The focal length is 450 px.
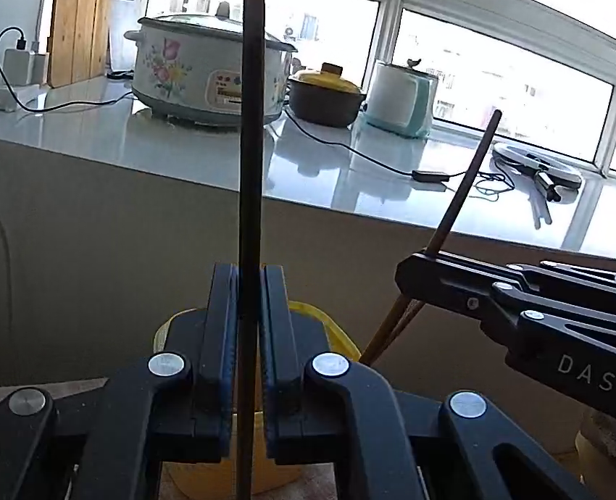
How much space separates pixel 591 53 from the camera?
112.5cm

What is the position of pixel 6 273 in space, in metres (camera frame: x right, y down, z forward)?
(-0.373, 0.046, 0.471)

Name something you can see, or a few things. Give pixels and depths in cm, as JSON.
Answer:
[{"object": "black chopstick", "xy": [251, 142], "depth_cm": 9.2}]

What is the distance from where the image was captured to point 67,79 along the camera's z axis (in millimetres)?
712

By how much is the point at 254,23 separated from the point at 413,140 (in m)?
0.927

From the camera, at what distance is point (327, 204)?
0.470 meters

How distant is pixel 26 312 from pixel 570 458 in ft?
3.252

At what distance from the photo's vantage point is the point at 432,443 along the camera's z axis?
0.073 metres

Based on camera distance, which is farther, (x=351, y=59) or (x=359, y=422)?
(x=351, y=59)

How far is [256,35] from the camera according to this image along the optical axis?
7.8 cm

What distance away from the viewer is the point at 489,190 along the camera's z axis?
0.707m

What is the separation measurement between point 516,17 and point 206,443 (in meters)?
1.350

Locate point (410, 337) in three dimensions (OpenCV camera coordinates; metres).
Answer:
(0.127, 0.110, 0.537)

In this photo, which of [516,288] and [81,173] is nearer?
[516,288]

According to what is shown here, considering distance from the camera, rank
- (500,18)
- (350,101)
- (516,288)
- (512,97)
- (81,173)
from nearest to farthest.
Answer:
(516,288) < (81,173) < (350,101) < (500,18) < (512,97)

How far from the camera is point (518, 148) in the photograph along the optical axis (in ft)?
3.566

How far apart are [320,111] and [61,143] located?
0.541 meters

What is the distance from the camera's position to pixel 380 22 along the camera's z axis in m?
1.059
